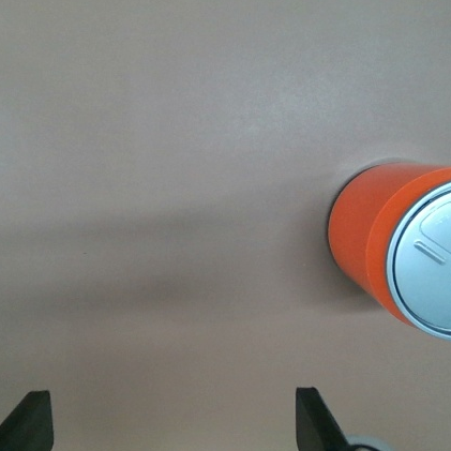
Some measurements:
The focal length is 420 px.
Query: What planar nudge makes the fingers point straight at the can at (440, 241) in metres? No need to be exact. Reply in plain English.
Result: You'd go 0.25 meters right and 0.03 meters up.
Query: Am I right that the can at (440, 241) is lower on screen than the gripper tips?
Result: No.
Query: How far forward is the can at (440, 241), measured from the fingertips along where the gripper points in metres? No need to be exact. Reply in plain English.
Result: About 0.24 meters along the axis.
